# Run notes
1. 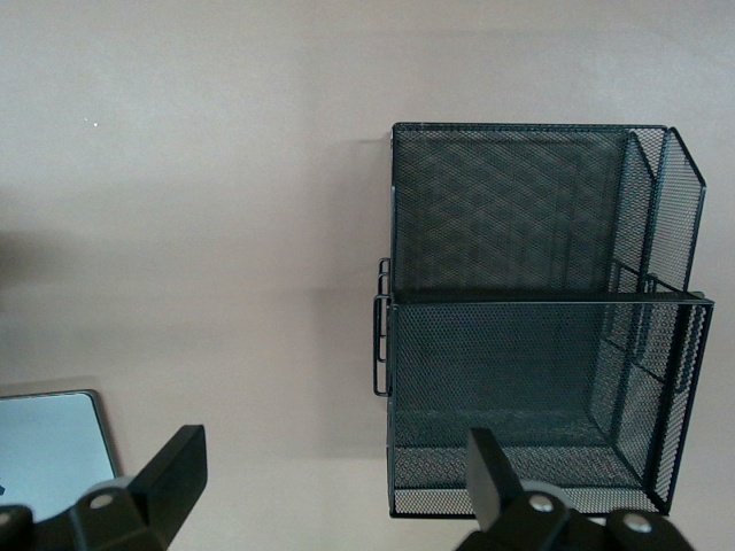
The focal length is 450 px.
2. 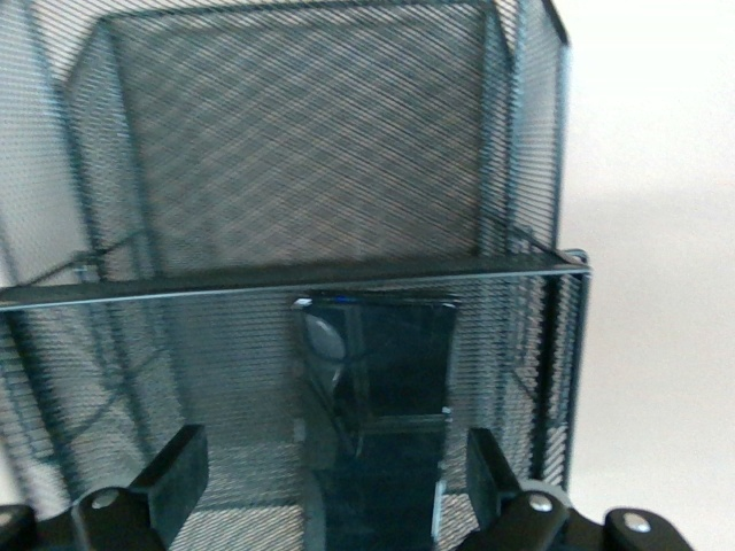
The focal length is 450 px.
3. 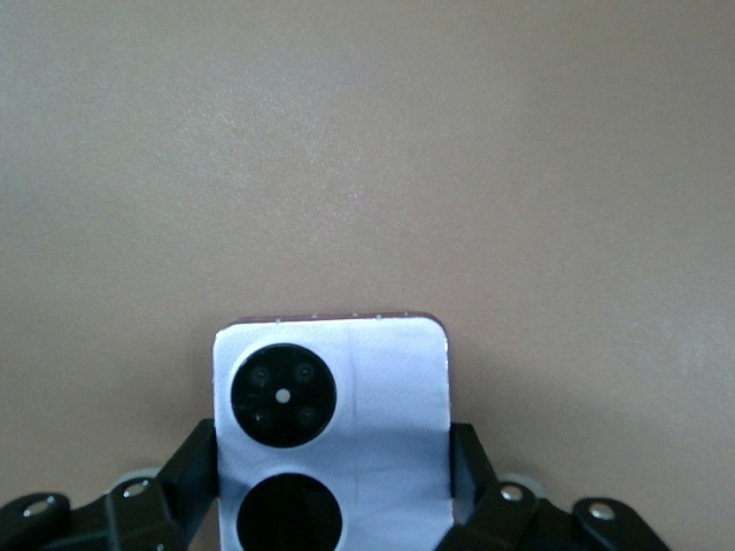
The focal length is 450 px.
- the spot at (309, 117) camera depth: 16 cm
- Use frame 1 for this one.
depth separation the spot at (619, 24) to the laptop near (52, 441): 11 cm
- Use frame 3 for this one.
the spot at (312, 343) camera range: 14 cm
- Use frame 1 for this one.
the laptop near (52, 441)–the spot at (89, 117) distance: 38 cm
